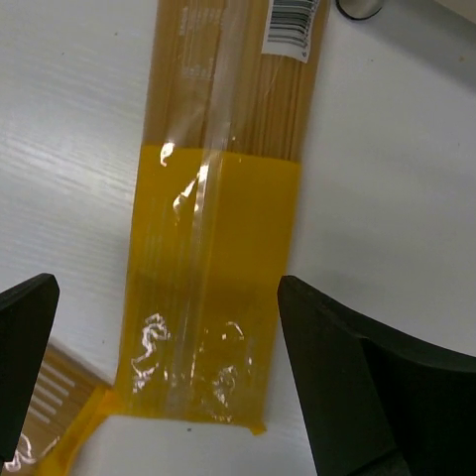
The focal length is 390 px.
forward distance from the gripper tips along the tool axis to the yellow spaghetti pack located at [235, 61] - 102 millimetres.
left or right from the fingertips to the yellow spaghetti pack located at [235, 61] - Right.
